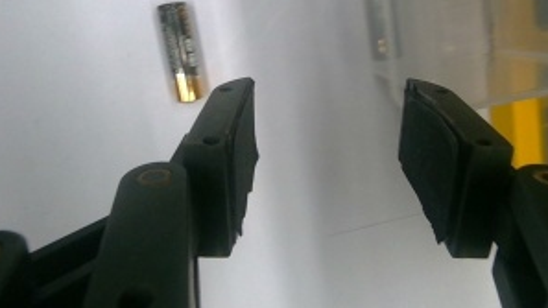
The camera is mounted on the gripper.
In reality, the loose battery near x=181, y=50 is 14 mm wide.
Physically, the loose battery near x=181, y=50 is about 49 mm in length.
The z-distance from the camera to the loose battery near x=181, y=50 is 196 mm.
